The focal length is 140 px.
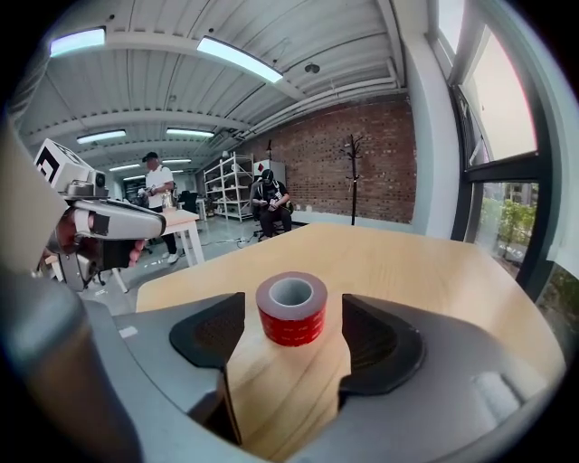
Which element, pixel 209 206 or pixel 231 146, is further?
pixel 209 206

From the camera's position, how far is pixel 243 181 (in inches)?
167.71

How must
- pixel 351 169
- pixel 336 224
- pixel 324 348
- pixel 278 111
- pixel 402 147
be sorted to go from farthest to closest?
pixel 278 111 > pixel 351 169 > pixel 402 147 > pixel 336 224 > pixel 324 348

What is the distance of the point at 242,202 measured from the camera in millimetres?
3874

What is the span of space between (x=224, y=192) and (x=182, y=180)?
3.302 m

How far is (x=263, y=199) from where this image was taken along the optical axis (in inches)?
86.77

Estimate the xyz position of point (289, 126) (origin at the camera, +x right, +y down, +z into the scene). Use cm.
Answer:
(-4.5, -239.1, 271.8)

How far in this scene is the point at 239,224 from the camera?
3625 millimetres

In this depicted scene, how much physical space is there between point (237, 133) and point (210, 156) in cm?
269.0

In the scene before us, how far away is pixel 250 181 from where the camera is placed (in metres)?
4.078

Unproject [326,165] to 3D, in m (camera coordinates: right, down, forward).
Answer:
(0.669, -1.256, 2.504)

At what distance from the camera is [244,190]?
13.885 ft

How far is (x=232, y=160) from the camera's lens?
3.536 metres

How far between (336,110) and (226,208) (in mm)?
4234

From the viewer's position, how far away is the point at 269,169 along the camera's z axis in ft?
6.485

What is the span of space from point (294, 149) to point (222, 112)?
205.8cm

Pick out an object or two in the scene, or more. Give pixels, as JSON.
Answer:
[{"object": "tape", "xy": [291, 310]}]

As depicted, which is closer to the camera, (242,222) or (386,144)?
(386,144)
